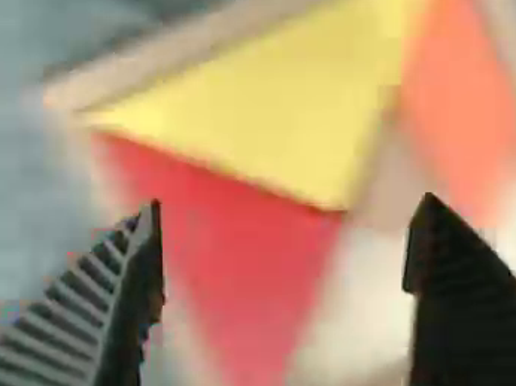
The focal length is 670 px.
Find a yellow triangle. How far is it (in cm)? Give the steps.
Pixel: (279, 114)
Edge pixels: (261, 34), (344, 209)
Apparent span = √((344 − 261)² + (209 − 34)²) = 194 px
Actual span ≈ 4.9 cm
Distance = focal length × actual span / apparent span = 670 × 4.9 / 194 = 16.9 cm
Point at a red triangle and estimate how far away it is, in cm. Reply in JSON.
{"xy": [245, 248], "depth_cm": 17.2}
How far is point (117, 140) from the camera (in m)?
0.172
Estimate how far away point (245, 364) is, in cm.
17.6
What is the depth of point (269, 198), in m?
0.171
